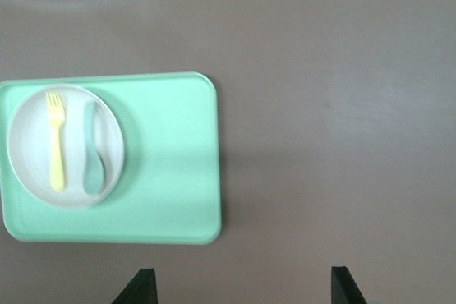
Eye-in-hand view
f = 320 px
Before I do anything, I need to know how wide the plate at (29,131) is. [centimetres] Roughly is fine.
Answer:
19
